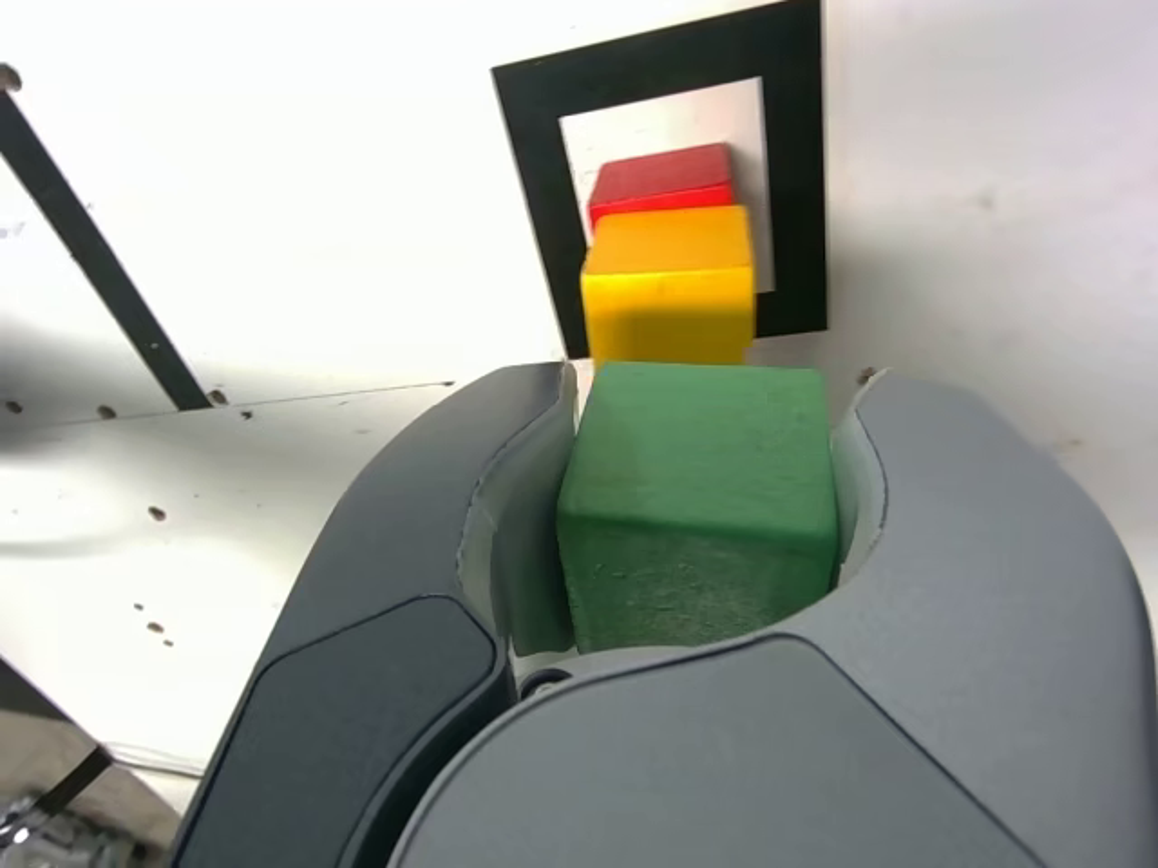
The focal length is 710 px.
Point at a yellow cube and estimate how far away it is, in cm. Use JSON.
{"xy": [670, 290], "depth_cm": 16.4}
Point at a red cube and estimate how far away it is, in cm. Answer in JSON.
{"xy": [693, 176], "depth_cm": 19.8}
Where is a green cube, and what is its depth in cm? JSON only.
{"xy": [697, 498], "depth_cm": 10.5}
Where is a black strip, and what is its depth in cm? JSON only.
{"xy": [163, 360], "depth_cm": 30.8}
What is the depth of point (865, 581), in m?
0.068
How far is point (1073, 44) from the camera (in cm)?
18.9
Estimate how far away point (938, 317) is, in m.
0.242
